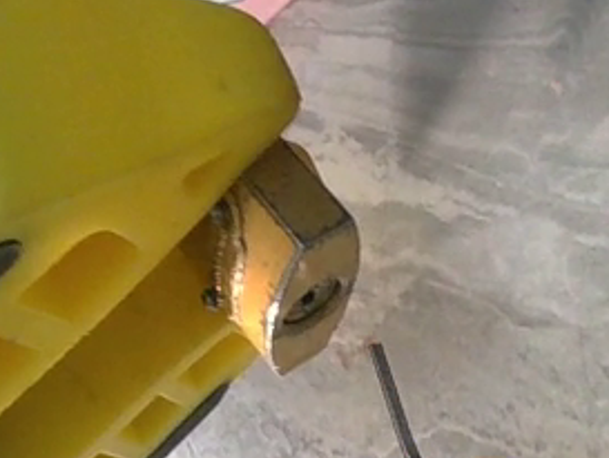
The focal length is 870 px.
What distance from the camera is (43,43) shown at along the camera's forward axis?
0.246ft

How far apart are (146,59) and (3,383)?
31mm

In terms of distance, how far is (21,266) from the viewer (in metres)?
0.071

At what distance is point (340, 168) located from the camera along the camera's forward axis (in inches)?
5.72

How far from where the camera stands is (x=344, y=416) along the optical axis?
0.141m

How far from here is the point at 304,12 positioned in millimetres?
159

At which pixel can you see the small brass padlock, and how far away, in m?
(279,284), 0.092 m

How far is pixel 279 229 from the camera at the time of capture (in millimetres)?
89

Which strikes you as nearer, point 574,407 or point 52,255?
point 52,255

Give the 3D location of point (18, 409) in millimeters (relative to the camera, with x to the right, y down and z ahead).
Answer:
(-32, 21, 107)

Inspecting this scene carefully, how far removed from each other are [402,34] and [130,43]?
6.0 centimetres

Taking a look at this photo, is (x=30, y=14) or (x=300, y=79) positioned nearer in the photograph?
(x=30, y=14)

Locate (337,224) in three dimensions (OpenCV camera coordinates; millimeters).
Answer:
(4, -1, 91)

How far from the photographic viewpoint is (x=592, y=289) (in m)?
0.094

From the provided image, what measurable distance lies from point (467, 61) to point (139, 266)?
0.181ft

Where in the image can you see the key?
[398,412]

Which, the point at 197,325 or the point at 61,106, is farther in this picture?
the point at 197,325

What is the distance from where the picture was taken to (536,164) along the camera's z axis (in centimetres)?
10.3

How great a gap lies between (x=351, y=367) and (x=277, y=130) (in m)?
0.060
